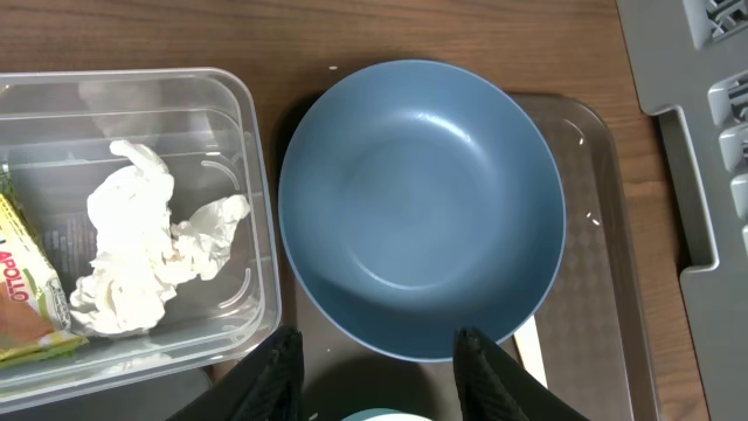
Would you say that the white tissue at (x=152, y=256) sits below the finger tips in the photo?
no

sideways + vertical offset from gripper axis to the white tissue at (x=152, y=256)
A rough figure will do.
123 millimetres to the left, then 41 millimetres down

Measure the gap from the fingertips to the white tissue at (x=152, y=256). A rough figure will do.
166 millimetres

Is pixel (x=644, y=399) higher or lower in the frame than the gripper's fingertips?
lower

